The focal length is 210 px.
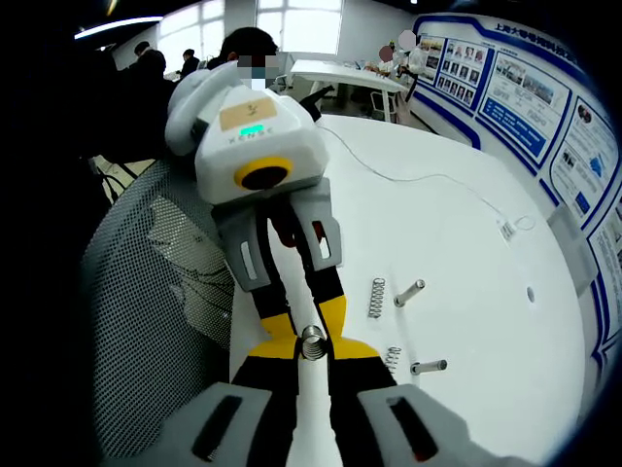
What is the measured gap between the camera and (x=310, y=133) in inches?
3.18

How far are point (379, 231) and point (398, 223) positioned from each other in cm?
4.6

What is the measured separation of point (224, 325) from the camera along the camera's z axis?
0.807ft

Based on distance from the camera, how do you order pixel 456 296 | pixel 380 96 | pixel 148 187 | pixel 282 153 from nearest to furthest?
1. pixel 282 153
2. pixel 148 187
3. pixel 456 296
4. pixel 380 96

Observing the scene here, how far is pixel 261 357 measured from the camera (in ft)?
0.251

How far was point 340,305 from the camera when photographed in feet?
0.461

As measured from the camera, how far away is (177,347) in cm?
16.6

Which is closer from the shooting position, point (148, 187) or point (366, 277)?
point (148, 187)

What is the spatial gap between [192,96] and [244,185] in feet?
0.182

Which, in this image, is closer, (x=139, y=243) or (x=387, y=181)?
(x=139, y=243)

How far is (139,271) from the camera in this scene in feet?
0.489

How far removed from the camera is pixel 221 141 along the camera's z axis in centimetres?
7.1

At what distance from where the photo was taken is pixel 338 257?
0.142 meters

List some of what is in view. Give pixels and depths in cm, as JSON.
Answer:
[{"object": "loose spring", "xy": [377, 297], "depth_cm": 24.9}]

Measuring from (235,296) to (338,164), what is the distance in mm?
335

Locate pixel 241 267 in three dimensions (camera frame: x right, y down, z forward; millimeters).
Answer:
(-50, 18, 132)

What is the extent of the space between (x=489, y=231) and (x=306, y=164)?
0.486 meters

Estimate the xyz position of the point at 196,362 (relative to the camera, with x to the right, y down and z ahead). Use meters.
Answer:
(-0.141, 0.146, 0.184)
